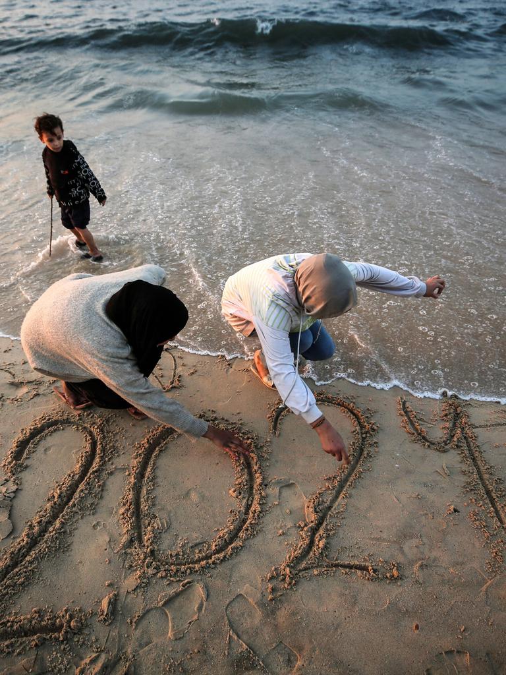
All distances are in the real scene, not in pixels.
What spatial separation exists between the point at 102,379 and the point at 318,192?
435 centimetres

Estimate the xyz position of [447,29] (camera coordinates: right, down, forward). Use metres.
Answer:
(5.76, -9.14, 12.70)

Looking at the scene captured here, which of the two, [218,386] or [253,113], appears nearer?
[218,386]

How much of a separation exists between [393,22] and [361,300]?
13.8 m

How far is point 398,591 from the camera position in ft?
6.64

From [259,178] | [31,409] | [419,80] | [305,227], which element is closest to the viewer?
[31,409]

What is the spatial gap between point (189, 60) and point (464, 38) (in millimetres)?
7861

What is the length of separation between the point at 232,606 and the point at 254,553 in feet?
0.87

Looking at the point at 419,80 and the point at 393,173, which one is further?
the point at 419,80

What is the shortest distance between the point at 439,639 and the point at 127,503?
1.65 m

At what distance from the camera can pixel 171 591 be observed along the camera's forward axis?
2.03 metres

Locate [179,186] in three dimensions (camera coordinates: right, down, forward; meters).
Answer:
(-1.01, -2.07, 5.89)

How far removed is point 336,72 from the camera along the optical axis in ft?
33.8

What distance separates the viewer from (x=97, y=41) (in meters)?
12.6

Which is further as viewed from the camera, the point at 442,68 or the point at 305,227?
the point at 442,68

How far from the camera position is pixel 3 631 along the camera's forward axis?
1.90 m

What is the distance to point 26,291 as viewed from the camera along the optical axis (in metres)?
4.11

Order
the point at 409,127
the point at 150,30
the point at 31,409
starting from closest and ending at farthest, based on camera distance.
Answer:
the point at 31,409, the point at 409,127, the point at 150,30

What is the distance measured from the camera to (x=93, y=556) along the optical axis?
2164 mm

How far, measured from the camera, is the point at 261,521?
231cm

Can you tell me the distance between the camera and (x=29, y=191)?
5.80 m

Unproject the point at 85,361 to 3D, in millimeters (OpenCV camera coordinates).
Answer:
(-876, 126, 2246)

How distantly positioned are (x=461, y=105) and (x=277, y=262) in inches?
314
